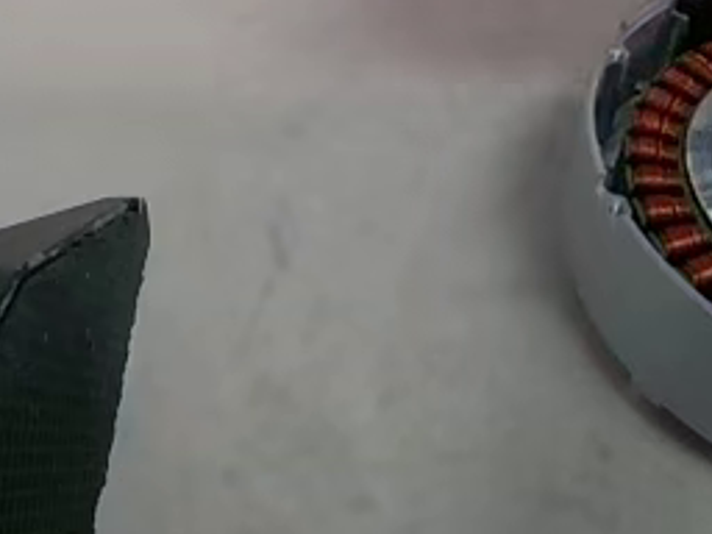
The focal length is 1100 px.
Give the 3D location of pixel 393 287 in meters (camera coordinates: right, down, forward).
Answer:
(0.005, 0.003, 0.158)

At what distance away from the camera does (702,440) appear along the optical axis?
0.480ft

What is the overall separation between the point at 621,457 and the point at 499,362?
0.02m

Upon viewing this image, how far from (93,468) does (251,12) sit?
120 mm

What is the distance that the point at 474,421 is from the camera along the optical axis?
5.76 inches

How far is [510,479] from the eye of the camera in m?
0.14

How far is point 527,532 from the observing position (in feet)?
0.45

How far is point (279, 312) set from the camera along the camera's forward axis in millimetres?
155

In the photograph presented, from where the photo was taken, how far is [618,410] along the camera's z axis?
0.15 metres

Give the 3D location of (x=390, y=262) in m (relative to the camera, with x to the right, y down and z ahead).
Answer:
(0.005, -0.001, 0.161)

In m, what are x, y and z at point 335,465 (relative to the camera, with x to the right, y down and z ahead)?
(-0.003, 0.025, 0.142)

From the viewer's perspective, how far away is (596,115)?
15.4 cm

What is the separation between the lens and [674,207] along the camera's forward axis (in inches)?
5.66

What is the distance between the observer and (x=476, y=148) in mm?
176

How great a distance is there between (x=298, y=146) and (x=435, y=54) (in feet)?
0.11
